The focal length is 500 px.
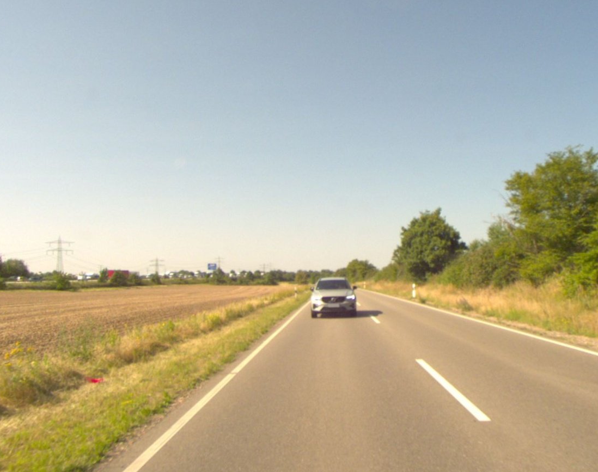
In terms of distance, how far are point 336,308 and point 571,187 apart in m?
10.9

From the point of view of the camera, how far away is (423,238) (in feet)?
153

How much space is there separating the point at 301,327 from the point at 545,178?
39.0 feet

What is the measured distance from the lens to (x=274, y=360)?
10323 millimetres

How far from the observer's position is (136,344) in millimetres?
11369

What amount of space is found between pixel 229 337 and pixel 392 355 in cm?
573

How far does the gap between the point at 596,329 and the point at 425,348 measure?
177 inches

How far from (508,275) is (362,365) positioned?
64.4ft

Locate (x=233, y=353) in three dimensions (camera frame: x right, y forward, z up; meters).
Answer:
(-1.46, 11.30, -2.72)

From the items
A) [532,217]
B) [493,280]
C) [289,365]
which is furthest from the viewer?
[493,280]

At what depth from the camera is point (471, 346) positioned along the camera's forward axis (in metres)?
10.9

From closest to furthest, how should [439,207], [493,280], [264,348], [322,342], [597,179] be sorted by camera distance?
[264,348]
[322,342]
[597,179]
[493,280]
[439,207]

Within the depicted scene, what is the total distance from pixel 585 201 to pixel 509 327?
30.1 ft

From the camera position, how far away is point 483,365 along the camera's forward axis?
8.68 meters

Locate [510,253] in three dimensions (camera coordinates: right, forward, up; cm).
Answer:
(1115, 2524, -97)

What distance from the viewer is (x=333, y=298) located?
19.4 meters

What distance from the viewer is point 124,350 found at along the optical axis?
10764 mm

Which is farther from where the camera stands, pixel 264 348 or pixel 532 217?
pixel 532 217

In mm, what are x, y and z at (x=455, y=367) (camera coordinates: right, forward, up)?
(2887, 8697, -2403)

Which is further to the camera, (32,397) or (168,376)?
(168,376)

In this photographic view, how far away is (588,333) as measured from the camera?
1174 cm

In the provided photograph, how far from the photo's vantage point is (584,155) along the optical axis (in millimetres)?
20481
